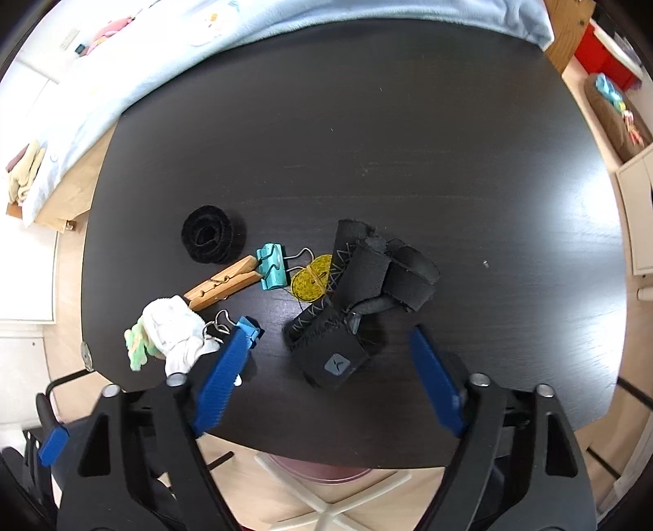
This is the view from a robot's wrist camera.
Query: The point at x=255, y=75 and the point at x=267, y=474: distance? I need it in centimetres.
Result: approx. 84.4 cm
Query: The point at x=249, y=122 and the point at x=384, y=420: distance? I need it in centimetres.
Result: approx. 22.9 cm
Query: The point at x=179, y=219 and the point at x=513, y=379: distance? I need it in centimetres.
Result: approx. 26.2 cm
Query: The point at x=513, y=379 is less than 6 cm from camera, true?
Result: no
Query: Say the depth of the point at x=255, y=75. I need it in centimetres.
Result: approx. 17.9 cm
